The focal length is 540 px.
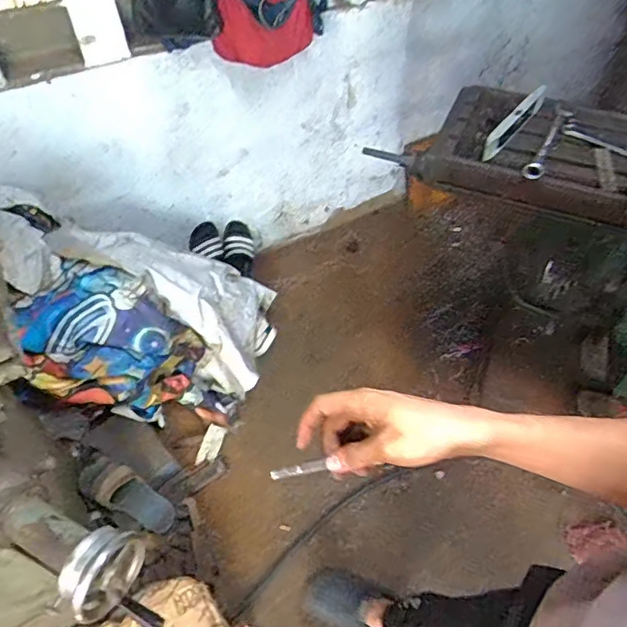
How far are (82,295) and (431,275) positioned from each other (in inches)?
51.57

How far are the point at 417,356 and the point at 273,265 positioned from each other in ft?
2.229

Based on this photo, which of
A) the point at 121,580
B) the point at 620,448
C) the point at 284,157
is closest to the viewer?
the point at 620,448

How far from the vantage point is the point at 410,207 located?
2.405 meters

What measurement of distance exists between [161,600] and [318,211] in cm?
146.5

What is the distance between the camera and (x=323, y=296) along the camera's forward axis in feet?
6.382

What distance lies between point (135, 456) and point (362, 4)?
1524mm

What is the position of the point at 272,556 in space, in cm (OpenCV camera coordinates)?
(-11.1, 65.4, 144.4)

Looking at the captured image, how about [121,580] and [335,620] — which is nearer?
[121,580]

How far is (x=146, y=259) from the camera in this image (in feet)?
4.581

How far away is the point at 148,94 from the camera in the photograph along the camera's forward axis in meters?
1.498

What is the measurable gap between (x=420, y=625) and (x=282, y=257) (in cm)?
142.7

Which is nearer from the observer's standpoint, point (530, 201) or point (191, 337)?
point (530, 201)

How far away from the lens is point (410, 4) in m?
1.766

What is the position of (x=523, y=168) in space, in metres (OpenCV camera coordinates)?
(0.364, -0.251, 0.931)

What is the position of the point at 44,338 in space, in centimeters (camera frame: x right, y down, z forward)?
(-65.0, 6.1, 129.6)

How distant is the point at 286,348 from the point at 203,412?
371 millimetres

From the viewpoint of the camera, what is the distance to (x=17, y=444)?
106.9 centimetres

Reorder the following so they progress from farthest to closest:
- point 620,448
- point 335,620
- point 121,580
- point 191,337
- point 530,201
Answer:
point 191,337 > point 335,620 > point 530,201 > point 121,580 > point 620,448

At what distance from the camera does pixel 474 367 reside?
175.6cm

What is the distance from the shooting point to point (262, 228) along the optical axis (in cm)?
202.4

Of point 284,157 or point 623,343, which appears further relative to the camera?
point 284,157

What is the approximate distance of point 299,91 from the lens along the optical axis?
167.7 cm
